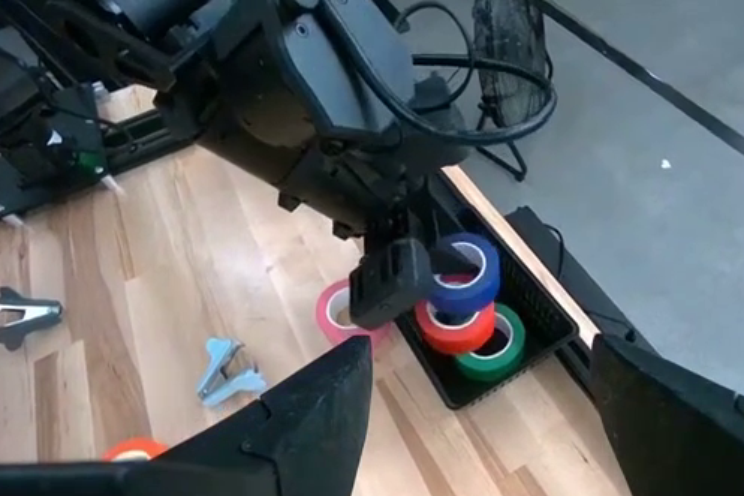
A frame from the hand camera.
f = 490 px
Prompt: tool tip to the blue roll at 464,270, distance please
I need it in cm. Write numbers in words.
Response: Twenty-six centimetres

